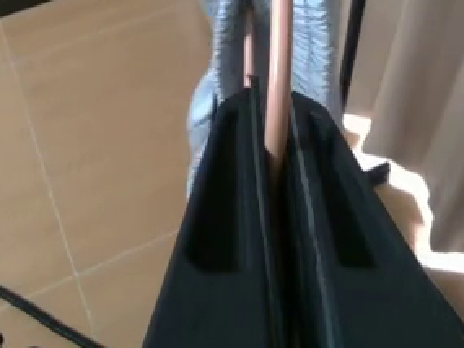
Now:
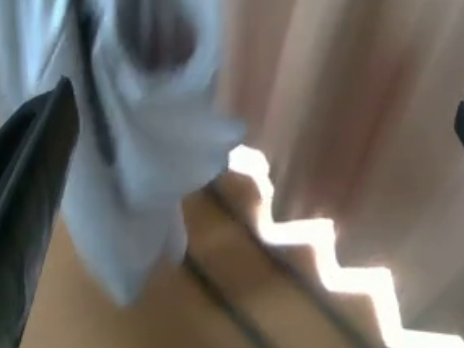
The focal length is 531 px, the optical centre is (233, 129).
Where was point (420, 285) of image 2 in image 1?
out of view
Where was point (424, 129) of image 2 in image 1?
out of view
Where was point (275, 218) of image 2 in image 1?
[434, 246]
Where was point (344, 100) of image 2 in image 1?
out of view
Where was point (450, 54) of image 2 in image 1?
out of view
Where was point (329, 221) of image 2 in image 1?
out of view
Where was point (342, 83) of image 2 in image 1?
out of view
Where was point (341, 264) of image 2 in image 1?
out of view
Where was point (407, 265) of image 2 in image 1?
out of view
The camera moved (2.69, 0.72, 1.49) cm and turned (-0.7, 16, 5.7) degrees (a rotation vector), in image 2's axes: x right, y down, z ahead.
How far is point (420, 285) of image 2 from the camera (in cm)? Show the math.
In image 1: out of view, so can't triangulate
Estimated depth ≈ 101.7 cm
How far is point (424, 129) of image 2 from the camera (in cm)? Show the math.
In image 1: out of view, so can't triangulate
Estimated depth ≈ 80.6 cm
